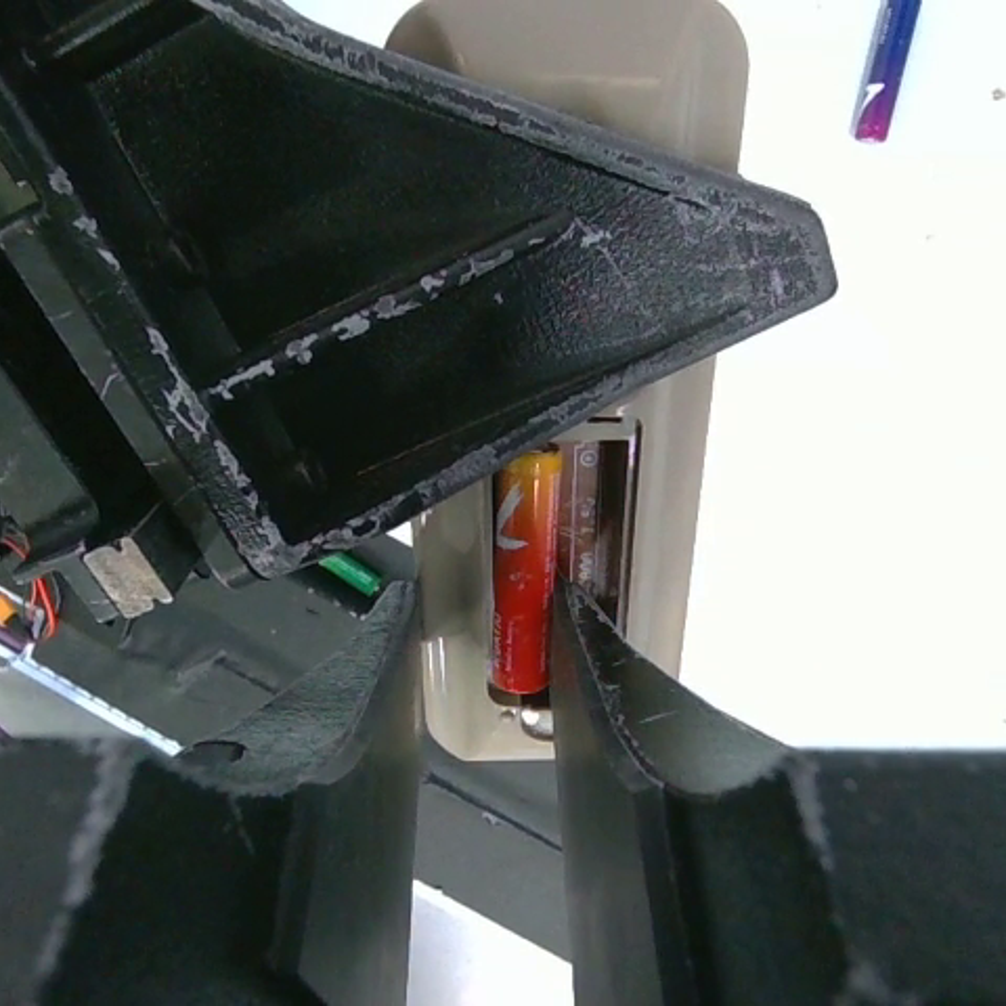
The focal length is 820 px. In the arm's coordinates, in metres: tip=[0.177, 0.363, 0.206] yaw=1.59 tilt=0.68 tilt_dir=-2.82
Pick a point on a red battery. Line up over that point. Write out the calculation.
Red battery: pixel (531, 480)
Where the gripper would land: (488, 600)
Gap right in the picture ≈ 0.010 m
Gap up in the picture ≈ 0.026 m
Picture right, in the arm's axes = (cos(yaw), sin(yaw)) = (cos(1.59), sin(1.59)) = (-0.019, 1.000)
Picture up, in the arm's axes = (-sin(yaw), cos(yaw)) = (-1.000, -0.019)
Move = gap right × picture right + gap up × picture up = 0.010 × (-0.019, 1.000) + 0.026 × (-1.000, -0.019) = (-0.026, 0.010) m
Target = tip + move = (0.177, 0.363) + (-0.026, 0.010) = (0.151, 0.373) m
Length of the move = √((-0.026)² + 0.010²) = 0.028 m
Already lined up (within 0.02 m)? 0.028 ≥ 0.02, so no
